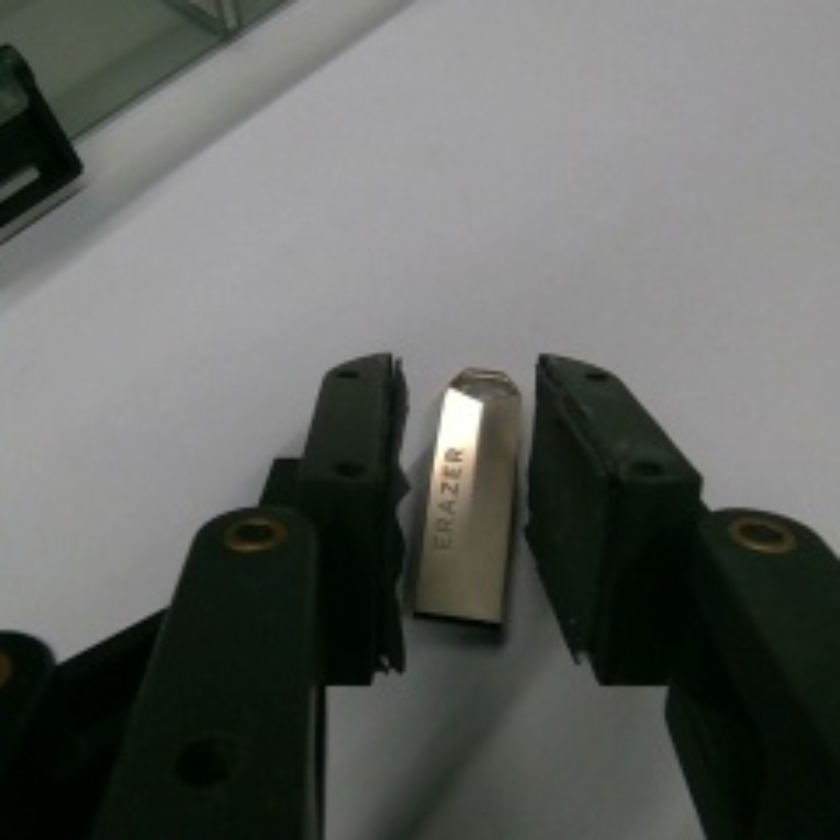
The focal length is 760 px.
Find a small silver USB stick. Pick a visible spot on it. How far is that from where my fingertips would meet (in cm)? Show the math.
Where the fingertips would meet: pixel (478, 470), depth ≈ 11.4 cm
Small silver USB stick: pixel (463, 505), depth ≈ 10.1 cm
Forward = object depth - fingertip depth = 10.1 - 11.4 = -1.3 cm
Right of the fingertips ≈ -0.3 cm
Down from the fingertips ≈ 0.4 cm
Straight-line distance = √(forward² + right² + down²) = √((-1.3)² + (-0.3)² + 0.4²) = 1.4 cm
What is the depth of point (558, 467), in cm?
8.6
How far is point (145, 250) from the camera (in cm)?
13.5
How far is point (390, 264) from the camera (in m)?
0.133
